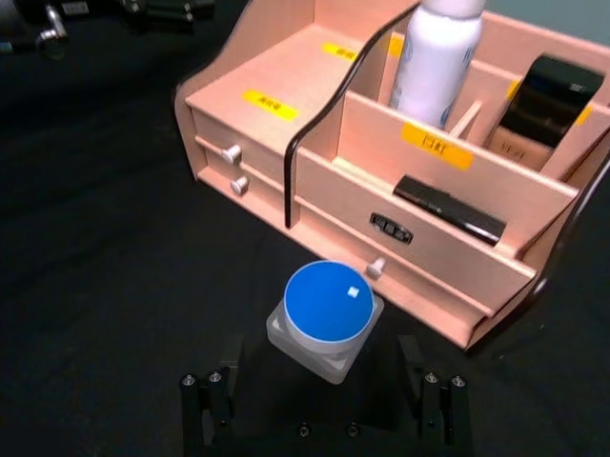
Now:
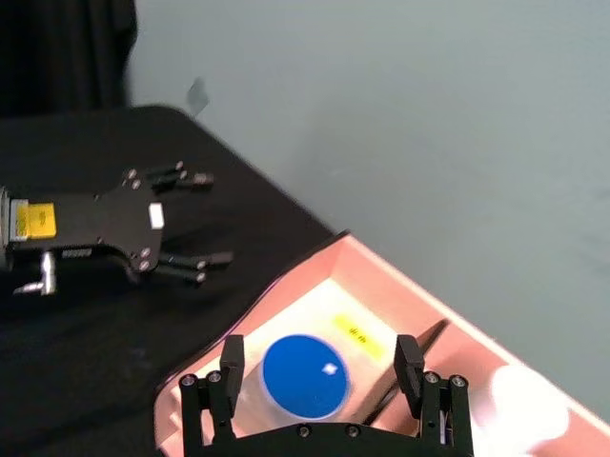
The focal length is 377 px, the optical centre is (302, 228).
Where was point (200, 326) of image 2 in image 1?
hidden
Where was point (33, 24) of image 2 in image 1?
out of view
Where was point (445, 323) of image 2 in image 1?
[419, 4]
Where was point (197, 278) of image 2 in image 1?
[187, 17]
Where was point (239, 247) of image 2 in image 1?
hidden
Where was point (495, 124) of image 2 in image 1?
out of view
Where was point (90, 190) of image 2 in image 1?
[88, 31]
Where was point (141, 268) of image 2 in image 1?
[133, 9]
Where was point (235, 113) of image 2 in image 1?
out of view
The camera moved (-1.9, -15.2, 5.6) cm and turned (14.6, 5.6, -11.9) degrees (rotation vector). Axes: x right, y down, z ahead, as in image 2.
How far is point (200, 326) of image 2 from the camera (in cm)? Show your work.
In image 1: hidden, so can't triangulate
Depth ≈ 38.3 cm
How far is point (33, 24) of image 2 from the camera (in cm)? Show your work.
In image 1: out of view, so can't triangulate
Depth ≈ 71.0 cm
